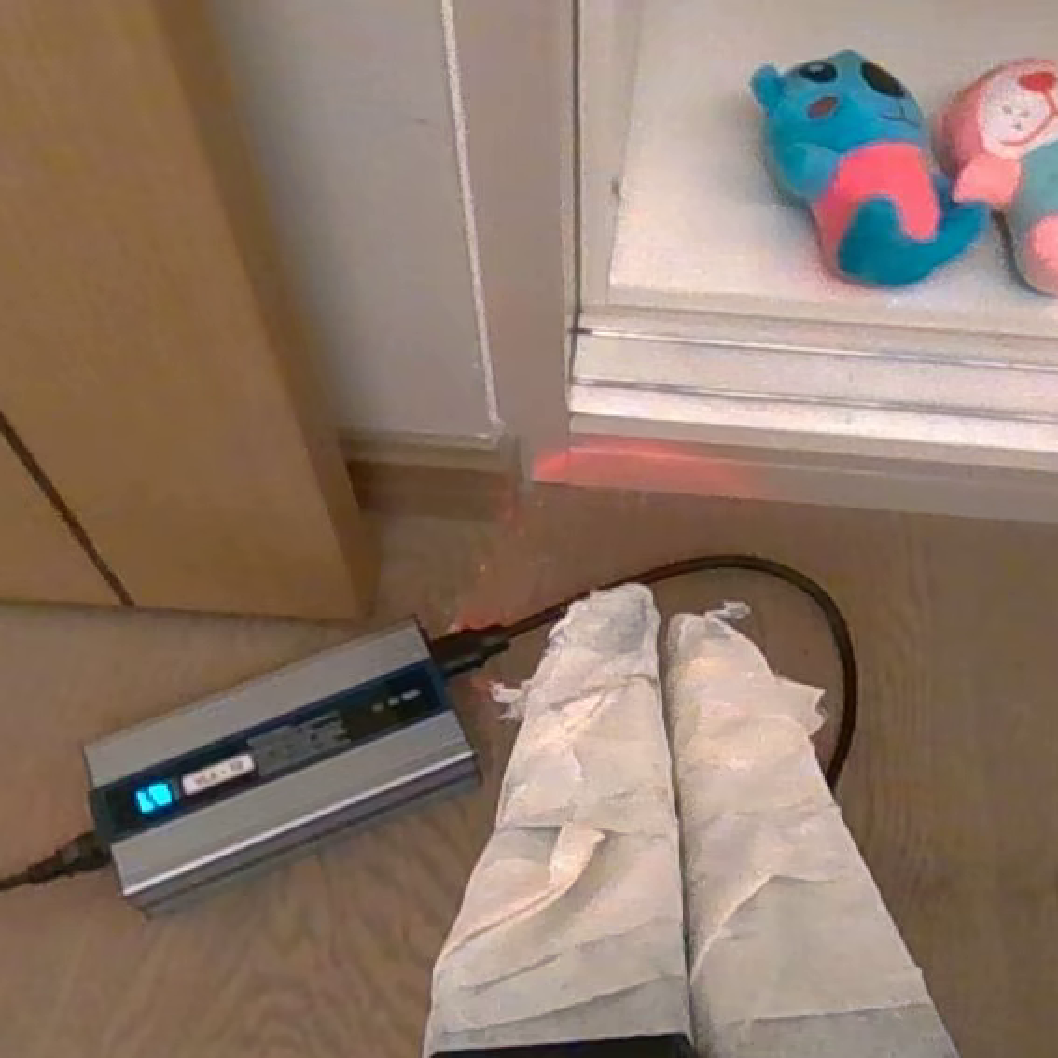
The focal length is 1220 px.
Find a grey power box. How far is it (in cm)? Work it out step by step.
Location: (327, 743)
Endpoints: (101, 837), (446, 699)
Apparent size = √((446 - 101)² + (837 - 699)²) = 372 px
True size ≈ 21.7 cm
Distance = focal length × true size / apparent size = 1220 × 21.7 / 372 = 71.2 cm
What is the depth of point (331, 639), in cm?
81.5
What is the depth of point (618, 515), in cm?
85.1
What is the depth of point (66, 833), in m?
0.767
